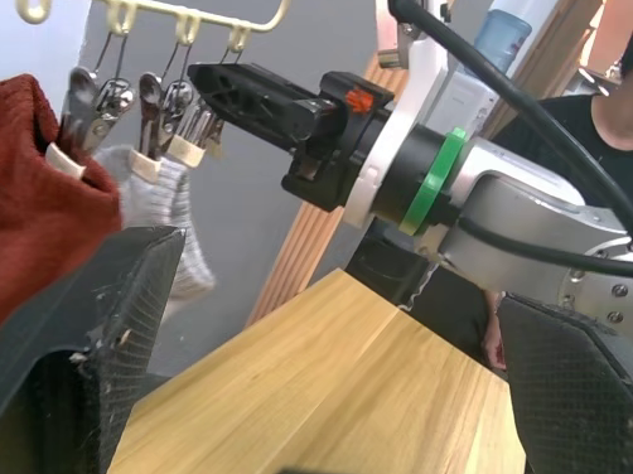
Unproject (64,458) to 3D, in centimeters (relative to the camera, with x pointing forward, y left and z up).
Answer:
(6.3, 3.3, -2.9)

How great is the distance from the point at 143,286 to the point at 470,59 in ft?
0.48

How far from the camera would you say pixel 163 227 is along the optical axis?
0.09m

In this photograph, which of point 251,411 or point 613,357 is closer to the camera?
point 613,357

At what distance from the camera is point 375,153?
21.2 centimetres

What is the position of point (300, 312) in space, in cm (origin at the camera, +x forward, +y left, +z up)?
(56.2, 1.9, -8.6)

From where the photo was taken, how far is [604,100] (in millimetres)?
917

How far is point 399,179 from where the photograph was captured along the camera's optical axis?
0.21 metres

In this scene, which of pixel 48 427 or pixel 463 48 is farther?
pixel 463 48

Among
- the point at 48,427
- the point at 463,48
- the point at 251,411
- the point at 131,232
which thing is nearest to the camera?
the point at 48,427

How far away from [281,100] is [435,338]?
434 millimetres

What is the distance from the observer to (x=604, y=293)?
195mm

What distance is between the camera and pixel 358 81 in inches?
8.81

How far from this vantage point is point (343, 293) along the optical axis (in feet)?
2.01

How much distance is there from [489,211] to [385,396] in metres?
0.32

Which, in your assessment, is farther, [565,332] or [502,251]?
[502,251]

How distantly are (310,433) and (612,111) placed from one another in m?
0.83

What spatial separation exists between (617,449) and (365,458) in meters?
0.38

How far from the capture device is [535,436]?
84 mm

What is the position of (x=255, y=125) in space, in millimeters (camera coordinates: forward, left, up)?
(208, 26, 46)

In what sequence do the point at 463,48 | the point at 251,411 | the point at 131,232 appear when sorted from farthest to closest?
the point at 251,411, the point at 463,48, the point at 131,232

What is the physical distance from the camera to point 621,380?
0.07 m

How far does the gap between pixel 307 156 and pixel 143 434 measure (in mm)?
276
